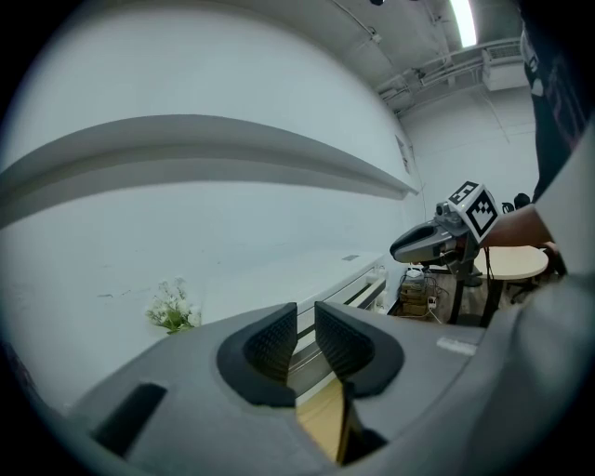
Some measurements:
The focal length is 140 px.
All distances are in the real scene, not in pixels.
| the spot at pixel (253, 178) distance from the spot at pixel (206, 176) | 181 mm |
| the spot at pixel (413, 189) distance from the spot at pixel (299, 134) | 2021 mm |
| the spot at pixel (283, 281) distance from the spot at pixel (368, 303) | 168 mm |
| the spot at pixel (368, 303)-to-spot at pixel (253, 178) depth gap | 322 mm |
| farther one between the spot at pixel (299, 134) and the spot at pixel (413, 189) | the spot at pixel (413, 189) |
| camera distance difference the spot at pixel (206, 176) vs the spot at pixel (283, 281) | 155 mm |
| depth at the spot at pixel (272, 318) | 83 mm |
